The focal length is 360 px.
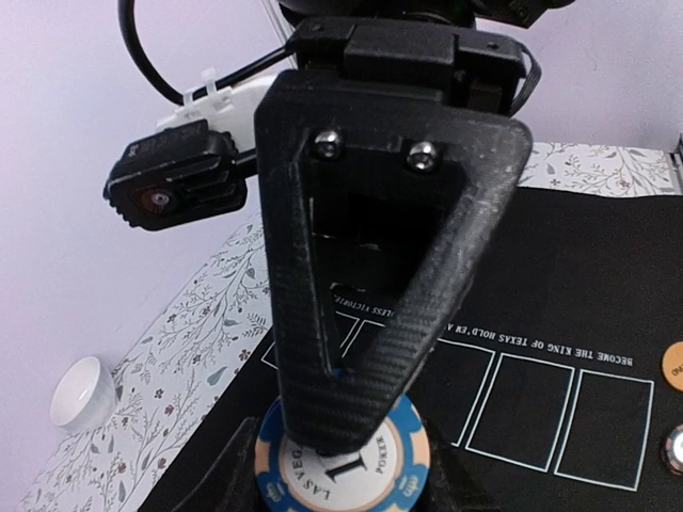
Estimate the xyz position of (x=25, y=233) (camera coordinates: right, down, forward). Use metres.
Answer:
(-0.435, -0.025, 0.375)

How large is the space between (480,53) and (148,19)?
2.040ft

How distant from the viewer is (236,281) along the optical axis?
1.799ft

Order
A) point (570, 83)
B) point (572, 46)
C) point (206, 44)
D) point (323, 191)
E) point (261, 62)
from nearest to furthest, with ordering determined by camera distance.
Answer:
point (323, 191) < point (261, 62) < point (572, 46) < point (570, 83) < point (206, 44)

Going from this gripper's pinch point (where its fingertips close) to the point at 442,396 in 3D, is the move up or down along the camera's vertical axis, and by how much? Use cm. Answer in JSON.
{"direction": "down", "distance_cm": 7.7}

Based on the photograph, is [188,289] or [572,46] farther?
[188,289]

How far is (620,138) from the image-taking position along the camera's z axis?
18.42 inches

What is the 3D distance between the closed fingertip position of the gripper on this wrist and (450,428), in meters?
0.223

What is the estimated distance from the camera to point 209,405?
382mm

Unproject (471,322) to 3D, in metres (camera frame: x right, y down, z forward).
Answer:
(0.131, 0.071, 0.340)

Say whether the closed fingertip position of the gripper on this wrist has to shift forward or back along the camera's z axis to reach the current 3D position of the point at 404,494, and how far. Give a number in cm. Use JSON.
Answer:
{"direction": "back", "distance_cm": 3.0}

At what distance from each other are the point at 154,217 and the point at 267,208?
8.1 centimetres

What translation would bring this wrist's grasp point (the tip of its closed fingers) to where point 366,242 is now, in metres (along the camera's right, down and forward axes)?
(0.008, -0.054, 0.017)

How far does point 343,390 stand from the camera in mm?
65

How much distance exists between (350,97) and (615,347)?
323 millimetres

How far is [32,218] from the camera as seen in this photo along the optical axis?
38.1 cm

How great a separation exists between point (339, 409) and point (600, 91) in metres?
0.634

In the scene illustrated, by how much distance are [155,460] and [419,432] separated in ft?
1.359

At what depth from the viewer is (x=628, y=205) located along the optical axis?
1.159ft

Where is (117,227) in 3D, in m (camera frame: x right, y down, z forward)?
(-0.340, -0.037, 0.490)

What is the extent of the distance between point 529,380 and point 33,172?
63.8cm

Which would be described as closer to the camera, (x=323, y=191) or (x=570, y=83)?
(x=323, y=191)

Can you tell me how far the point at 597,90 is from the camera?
0.443m

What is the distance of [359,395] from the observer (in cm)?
6.5

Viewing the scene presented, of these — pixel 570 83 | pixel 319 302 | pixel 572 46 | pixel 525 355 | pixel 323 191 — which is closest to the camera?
pixel 319 302

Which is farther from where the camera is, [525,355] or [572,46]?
[572,46]

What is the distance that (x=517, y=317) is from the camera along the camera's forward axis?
0.323 meters
